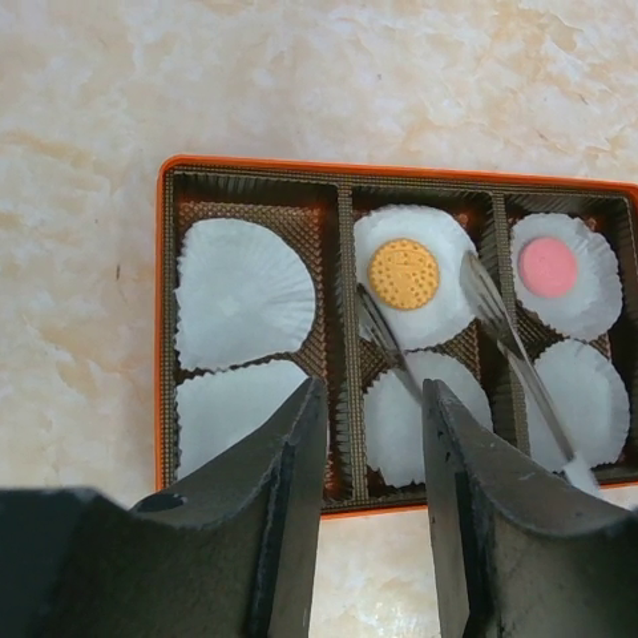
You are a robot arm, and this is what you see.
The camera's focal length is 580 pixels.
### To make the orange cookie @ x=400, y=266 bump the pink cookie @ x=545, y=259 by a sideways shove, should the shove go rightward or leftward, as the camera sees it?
rightward

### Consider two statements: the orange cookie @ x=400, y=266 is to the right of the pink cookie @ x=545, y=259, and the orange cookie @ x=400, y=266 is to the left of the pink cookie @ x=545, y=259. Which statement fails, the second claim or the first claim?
the first claim

